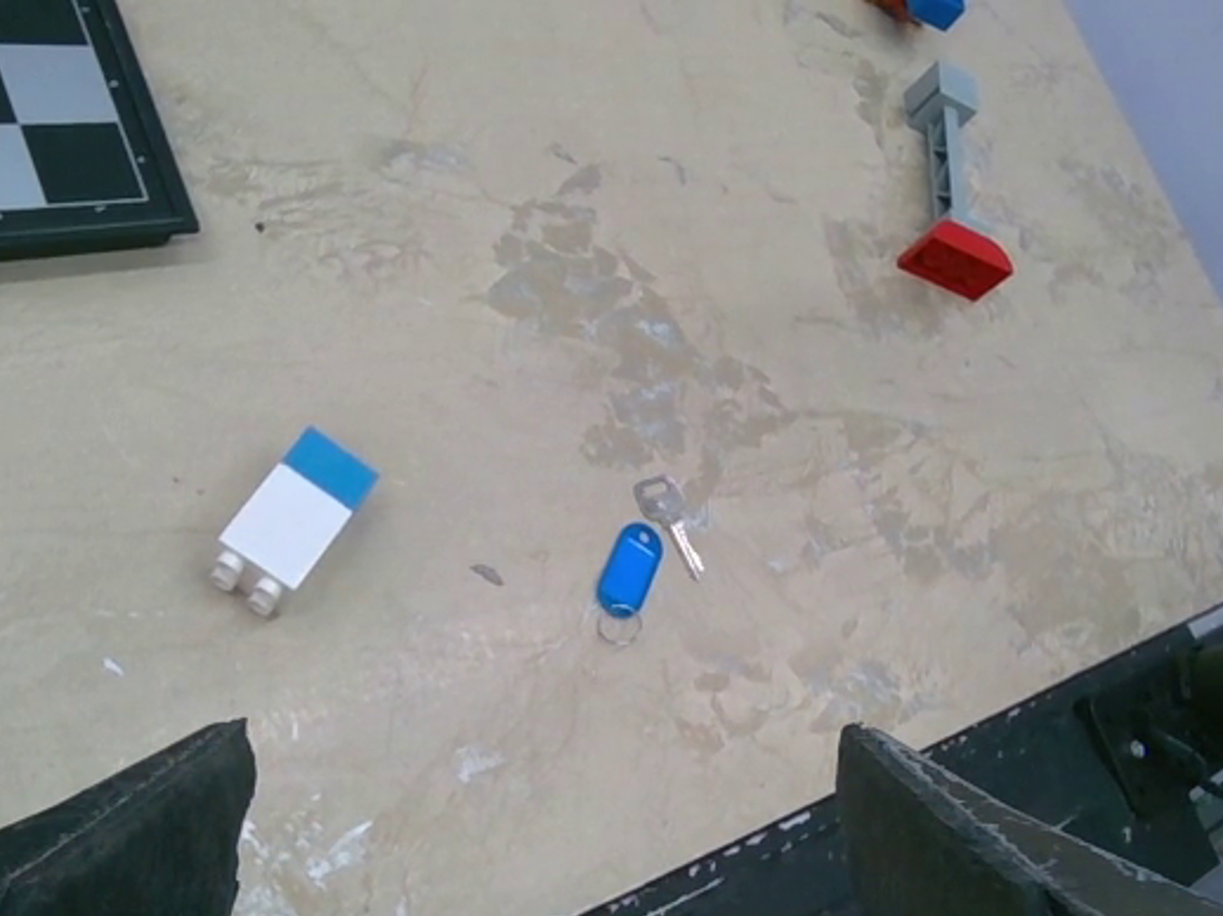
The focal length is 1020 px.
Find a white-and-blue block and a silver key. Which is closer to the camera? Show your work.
White-and-blue block: at (279, 532), depth ≈ 35.8 cm
Silver key: at (655, 494), depth ≈ 47.8 cm
Depths: 35.8 < 47.8
Closer to the camera: white-and-blue block
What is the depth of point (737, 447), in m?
0.509
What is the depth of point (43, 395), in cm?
36.8
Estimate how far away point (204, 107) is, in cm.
43.7
